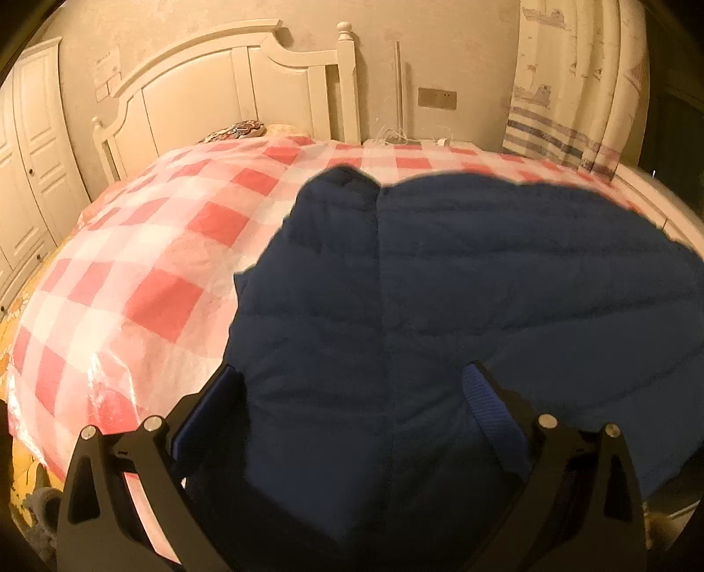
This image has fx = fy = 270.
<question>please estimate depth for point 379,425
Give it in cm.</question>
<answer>approximately 10.6cm</answer>
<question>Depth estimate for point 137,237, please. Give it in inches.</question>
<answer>approximately 8.0in</answer>
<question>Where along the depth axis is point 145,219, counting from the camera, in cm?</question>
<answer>approximately 22.5cm</answer>
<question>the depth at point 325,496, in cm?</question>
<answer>approximately 8.0cm</answer>
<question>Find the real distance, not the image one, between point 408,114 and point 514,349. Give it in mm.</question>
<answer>approximately 1138mm</answer>
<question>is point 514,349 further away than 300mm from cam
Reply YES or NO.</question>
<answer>NO</answer>
